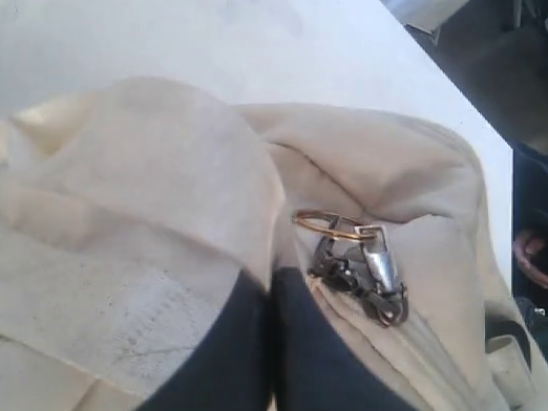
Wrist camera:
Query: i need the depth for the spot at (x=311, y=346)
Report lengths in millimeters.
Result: Close to 85 mm.
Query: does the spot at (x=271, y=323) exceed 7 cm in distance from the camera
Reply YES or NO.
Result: YES
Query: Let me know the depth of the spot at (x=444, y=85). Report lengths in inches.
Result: Depth: 23.6 in.
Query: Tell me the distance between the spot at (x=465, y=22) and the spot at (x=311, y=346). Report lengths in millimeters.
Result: Straight line: 2969 mm.
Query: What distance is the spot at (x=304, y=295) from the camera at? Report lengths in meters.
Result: 0.102 m, roughly.
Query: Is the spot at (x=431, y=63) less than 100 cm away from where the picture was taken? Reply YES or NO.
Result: YES
